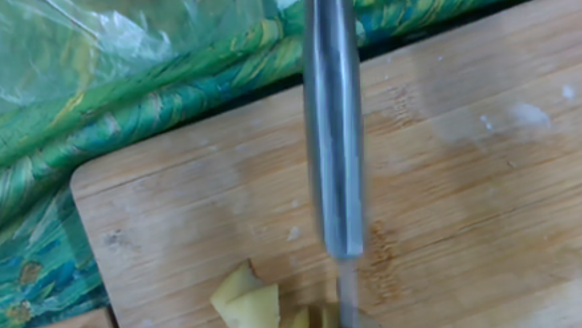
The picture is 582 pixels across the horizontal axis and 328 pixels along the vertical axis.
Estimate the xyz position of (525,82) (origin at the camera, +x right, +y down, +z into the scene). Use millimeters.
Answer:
(126, -45, 242)

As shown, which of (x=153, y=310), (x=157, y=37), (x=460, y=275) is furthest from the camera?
(x=157, y=37)

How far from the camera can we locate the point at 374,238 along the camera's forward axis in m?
0.25

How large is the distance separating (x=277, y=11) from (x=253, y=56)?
4.2 cm

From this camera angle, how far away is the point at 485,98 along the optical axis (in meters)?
0.24

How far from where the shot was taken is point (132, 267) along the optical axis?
268 millimetres

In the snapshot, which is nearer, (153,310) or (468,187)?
(468,187)

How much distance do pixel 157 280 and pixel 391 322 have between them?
125mm

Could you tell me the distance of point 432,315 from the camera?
24.5 cm

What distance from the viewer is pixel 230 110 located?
0.27m

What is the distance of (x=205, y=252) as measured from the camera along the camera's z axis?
10.35 inches

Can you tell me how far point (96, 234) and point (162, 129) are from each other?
0.213 feet

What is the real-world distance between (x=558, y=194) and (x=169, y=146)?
209mm

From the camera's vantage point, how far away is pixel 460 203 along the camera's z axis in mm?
245

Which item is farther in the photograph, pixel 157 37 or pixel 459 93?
pixel 157 37

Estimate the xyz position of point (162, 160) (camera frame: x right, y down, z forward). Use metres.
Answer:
(-0.064, -0.003, 0.268)

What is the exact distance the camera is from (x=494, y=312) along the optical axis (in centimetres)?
24.0

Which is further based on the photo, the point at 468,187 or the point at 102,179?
the point at 102,179

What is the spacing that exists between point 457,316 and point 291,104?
0.474 ft

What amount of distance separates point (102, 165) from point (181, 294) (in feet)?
0.26

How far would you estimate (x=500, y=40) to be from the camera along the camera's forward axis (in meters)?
0.24

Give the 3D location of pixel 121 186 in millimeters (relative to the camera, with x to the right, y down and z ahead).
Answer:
(-85, 11, 270)

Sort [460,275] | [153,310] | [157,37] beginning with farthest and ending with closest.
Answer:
[157,37]
[153,310]
[460,275]
